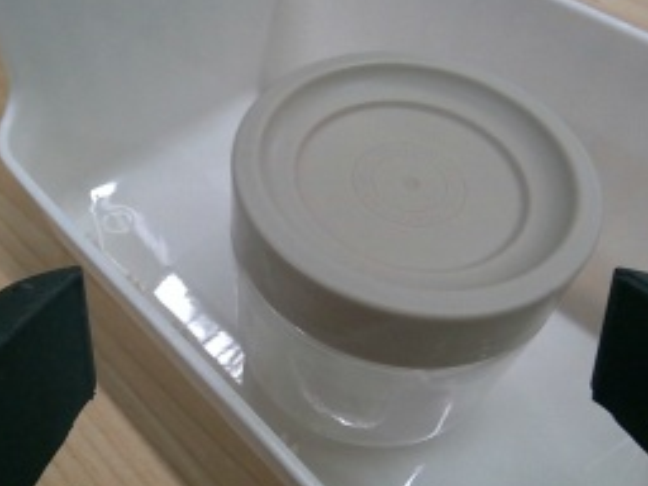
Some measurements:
> distance from camera to the beige lid near (x=413, y=193) (m)?
0.123 m
> How far from the spot at pixel (x=583, y=380) is the beige lid near (x=413, y=193) (m)?
0.112 m
> Compare the spot at pixel (x=401, y=132) with the spot at pixel (x=203, y=120): which one is closer to the camera?
The spot at pixel (x=401, y=132)
> what is distance of the spot at pixel (x=211, y=312) to the camera
Report lengths in m.
0.195 m
> How far off is the spot at pixel (x=183, y=56) from whoever took this picture (m)?
0.222 m
